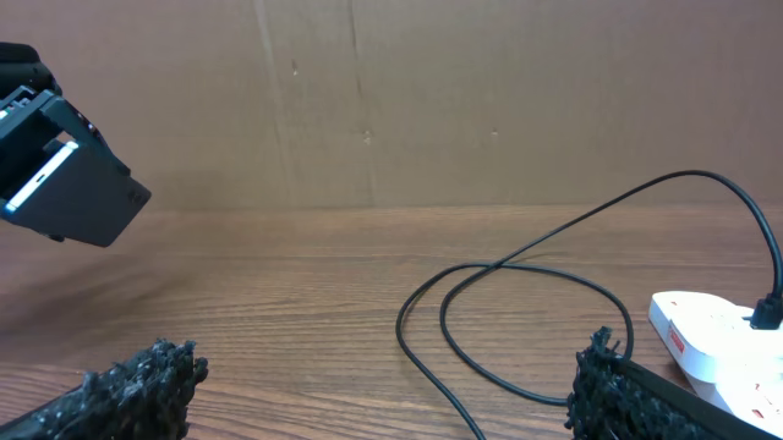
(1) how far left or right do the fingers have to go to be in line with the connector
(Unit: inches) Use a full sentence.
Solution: The lateral shift required before the jaws line up with the connector is 10 inches right.
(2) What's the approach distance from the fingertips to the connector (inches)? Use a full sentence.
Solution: The fingertips would come level with the connector after a forward move of 5 inches.
